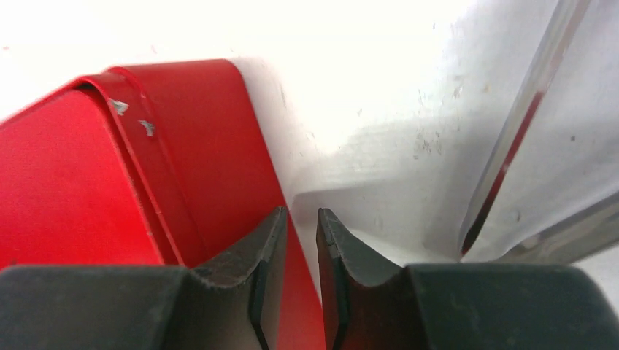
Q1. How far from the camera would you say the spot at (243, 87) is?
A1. 0.146 m

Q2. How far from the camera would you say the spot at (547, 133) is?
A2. 0.106 m

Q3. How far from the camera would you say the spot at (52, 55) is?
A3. 0.206 m

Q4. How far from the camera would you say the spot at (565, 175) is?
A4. 0.108 m

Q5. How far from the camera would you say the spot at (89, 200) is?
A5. 0.118 m

